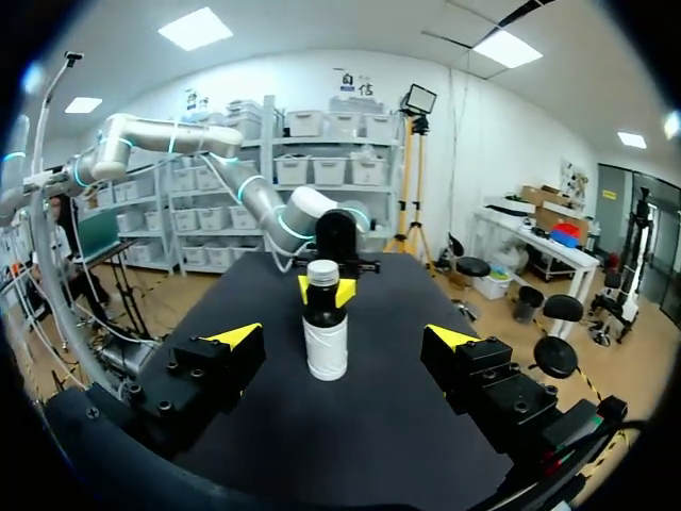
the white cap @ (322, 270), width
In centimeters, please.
4.0 cm or so.

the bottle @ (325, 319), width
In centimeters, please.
6.2 cm or so.

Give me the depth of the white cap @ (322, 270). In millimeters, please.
Close to 276 mm.

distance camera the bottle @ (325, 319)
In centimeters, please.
Its depth is about 28.7 cm.

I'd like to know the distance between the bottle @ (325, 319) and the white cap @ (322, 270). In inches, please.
It comes to 2.7 in.

